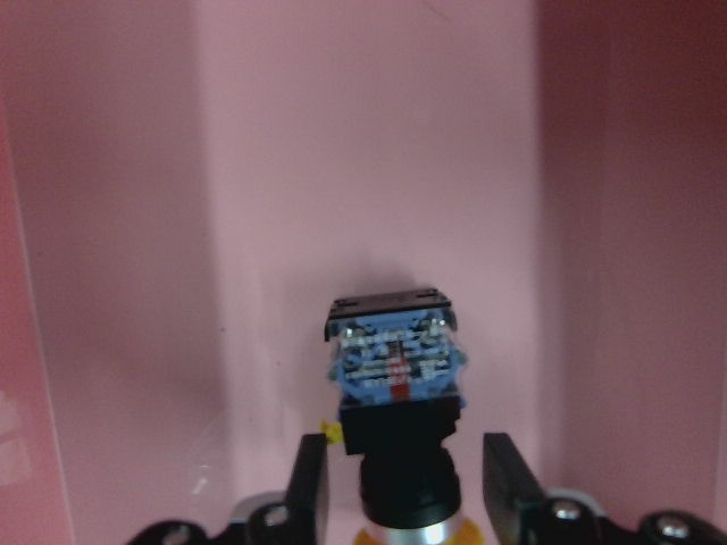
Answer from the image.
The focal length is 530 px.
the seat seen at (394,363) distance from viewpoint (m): Can't see any seat
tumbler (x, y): Not found
3D dist the button seen at (397,375) to pixel (474,379) (m): 0.04
pixel (248,511) camera range (m): 0.12
pixel (641,80) distance from viewpoint (m): 0.15
